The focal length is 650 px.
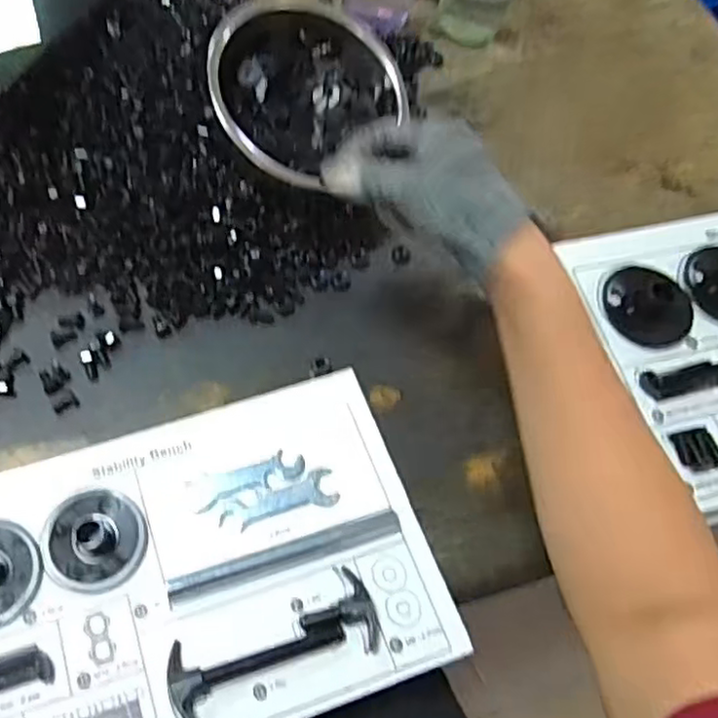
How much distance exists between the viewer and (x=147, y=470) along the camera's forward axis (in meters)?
0.480

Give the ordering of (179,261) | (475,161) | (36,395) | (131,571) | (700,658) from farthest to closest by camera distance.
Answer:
(179,261), (36,395), (131,571), (475,161), (700,658)

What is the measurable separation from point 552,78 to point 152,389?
55.3 cm

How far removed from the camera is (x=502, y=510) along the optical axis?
52.7cm

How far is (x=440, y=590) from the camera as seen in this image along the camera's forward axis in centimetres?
47.8

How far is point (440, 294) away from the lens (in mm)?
595

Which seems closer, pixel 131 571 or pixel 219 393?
pixel 131 571

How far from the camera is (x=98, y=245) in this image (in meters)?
0.537

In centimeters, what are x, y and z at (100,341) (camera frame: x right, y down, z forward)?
(-21.8, -1.5, 52.1)

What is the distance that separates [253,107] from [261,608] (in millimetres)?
394

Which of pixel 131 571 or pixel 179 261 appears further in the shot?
pixel 179 261

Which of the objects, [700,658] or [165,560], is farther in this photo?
[165,560]

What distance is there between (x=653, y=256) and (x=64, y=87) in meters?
0.507

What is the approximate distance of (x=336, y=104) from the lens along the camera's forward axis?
0.582m

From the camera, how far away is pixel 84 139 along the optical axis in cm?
51.4

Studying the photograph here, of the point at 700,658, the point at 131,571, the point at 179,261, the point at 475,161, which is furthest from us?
the point at 179,261

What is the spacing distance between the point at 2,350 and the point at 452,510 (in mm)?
382

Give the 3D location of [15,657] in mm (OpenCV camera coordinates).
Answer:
(-231, 201, 407)

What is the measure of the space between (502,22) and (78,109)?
501 mm

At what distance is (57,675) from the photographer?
40.8 cm

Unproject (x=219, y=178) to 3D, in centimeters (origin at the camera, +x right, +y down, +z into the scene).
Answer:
(-12.1, -15.4, 54.5)

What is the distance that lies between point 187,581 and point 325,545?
0.339ft

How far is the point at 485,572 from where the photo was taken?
0.499m
